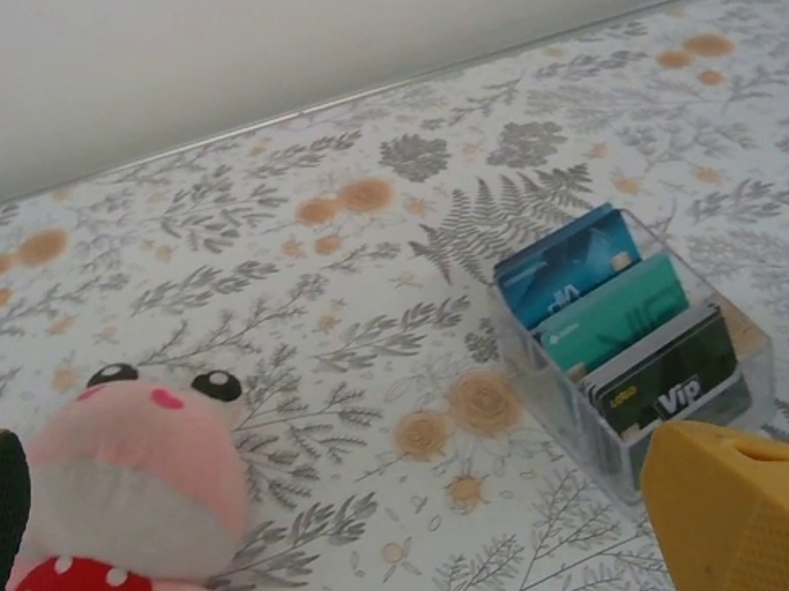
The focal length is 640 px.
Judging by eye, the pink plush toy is 273mm from the camera.
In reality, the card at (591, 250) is 37mm wide.
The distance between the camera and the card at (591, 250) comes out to 352mm.
